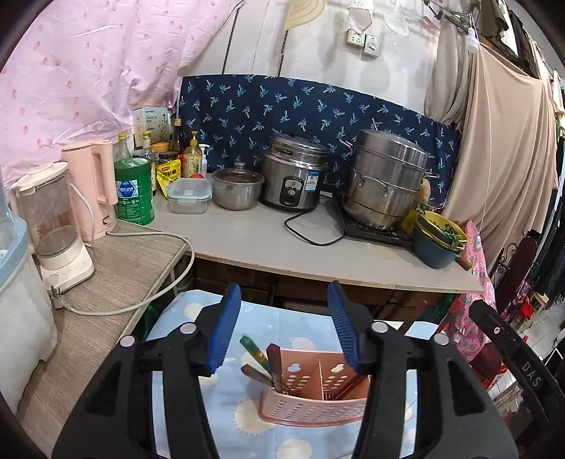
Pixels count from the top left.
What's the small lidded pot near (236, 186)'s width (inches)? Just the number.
6.9
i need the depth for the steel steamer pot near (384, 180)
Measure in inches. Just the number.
24.5
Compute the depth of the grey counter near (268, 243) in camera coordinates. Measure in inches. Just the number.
23.9
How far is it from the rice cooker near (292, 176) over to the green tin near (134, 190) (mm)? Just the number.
505
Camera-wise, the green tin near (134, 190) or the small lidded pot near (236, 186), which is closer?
green tin
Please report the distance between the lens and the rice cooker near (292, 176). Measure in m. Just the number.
0.726
